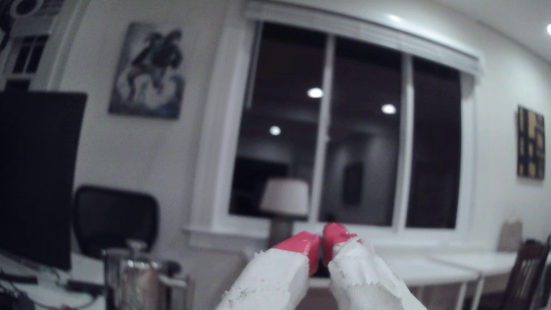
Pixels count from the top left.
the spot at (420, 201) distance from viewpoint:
154cm.
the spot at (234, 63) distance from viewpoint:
145cm.
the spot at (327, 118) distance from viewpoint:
152cm.
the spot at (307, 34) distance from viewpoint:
155cm.
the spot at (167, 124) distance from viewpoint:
139cm.
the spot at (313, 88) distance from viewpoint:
153cm.
